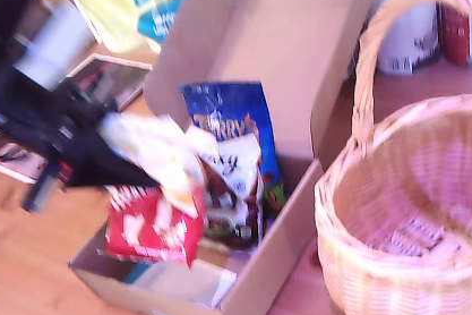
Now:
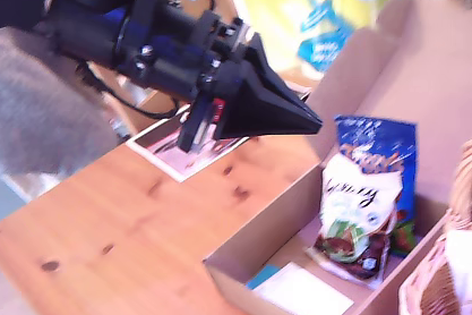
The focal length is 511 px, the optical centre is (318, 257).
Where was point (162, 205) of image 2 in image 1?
[18, 216]
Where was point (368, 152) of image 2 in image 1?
[221, 119]
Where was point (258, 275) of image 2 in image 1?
[134, 270]
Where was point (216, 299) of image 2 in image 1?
[95, 302]
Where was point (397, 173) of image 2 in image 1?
[254, 136]
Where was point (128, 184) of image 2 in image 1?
out of view
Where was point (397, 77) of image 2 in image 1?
[240, 39]
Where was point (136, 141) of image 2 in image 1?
out of view
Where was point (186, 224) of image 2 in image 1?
[48, 231]
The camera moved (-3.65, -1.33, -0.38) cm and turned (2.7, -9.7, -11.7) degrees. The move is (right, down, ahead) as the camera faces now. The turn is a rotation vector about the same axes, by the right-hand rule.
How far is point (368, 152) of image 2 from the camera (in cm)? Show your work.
Same point in image 1: (221, 119)
Lens distortion: small
With the camera's turn undone = (221, 119) rotated by (-2.7, 9.7, 11.7) degrees = (335, 138)
Parallax in x = 335 − 368 = -33 px
Pixels from centre = 335 − 318 = 17 px
Depth = (focal length × move right − pixels from centre × move ahead) ÷ parallax = (511 × (-3.65) − 17 × (-0.38)) ÷ (-33) = (-1865.15 − (-6.46)) ÷ (-33) = -1858.69 ÷ (-33) = 56.3 cm
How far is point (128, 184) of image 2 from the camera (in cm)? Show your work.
Same point in image 1: out of view, so can't triangulate
Depth ≈ 85.6 cm
